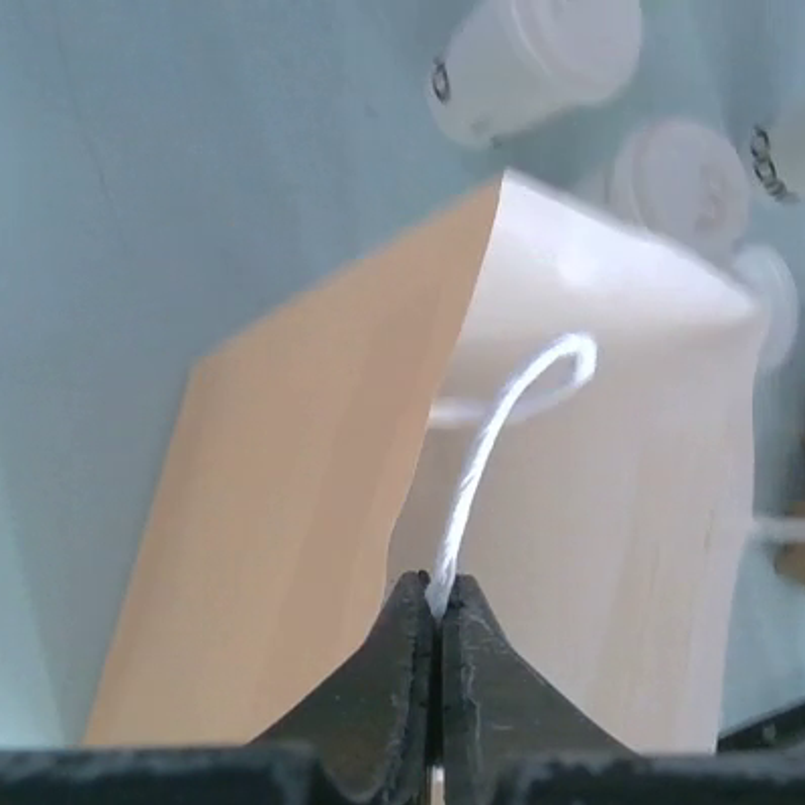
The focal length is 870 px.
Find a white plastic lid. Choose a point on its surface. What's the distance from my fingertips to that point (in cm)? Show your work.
Where the fingertips would meet: pixel (440, 593), depth ≈ 14.9 cm
White plastic lid: pixel (757, 263), depth ≈ 64.4 cm
Ahead = object depth - fingertip depth = 64.4 - 14.9 = 49.5 cm
Right of the fingertips ≈ 23.0 cm
Down from the fingertips ≈ -18.5 cm
Total distance = sqrt(ahead^2 + right^2 + down^2) = sqrt(49.5^2 + 23.0^2 + (-18.5)^2) = 57.6 cm
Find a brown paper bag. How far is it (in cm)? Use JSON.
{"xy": [310, 470], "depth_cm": 28.1}
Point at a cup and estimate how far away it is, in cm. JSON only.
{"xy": [543, 55], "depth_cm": 44.2}
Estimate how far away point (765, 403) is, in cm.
68.8
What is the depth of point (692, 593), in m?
0.281
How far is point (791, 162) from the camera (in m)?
0.651
